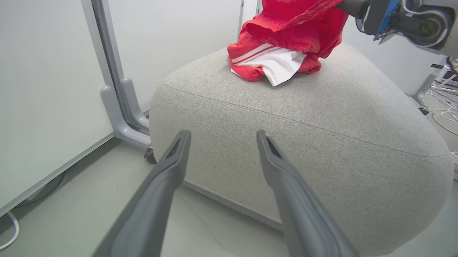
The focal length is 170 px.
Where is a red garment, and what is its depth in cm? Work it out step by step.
Position in the image: (298, 25)
Edges: (238, 40), (341, 40)
Apparent span = 341 − 238 = 103 px
Actual span ≈ 18.8 cm
Depth = focal length × actual span / apparent span = 170 × 18.8 / 103 = 31.0 cm
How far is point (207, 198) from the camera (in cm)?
50.6
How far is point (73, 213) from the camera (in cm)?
43.6
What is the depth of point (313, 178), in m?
0.265
